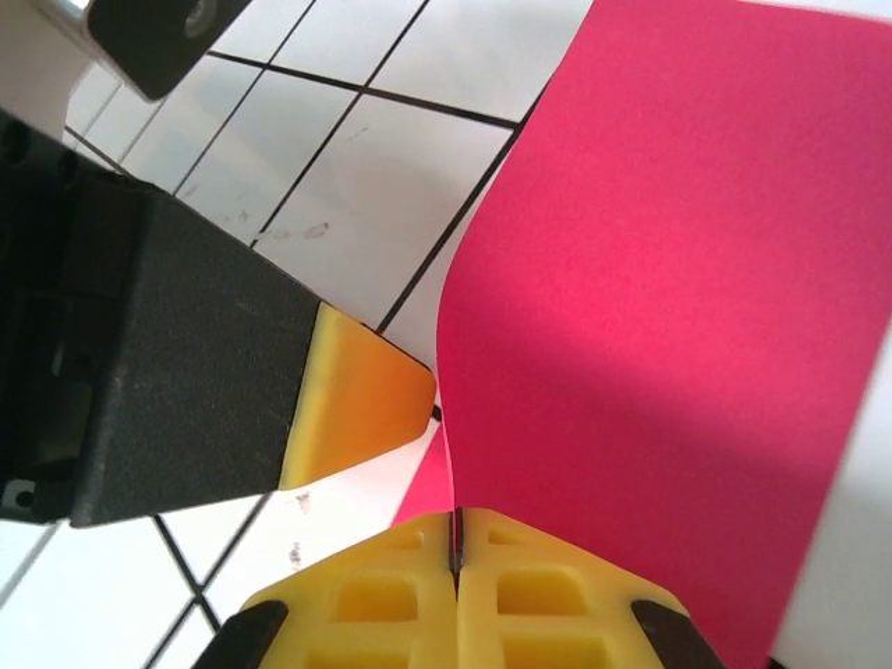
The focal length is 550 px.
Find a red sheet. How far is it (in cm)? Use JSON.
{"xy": [666, 305], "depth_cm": 14.7}
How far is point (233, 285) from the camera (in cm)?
9.6
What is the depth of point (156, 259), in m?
0.093
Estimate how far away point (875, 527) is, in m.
0.108
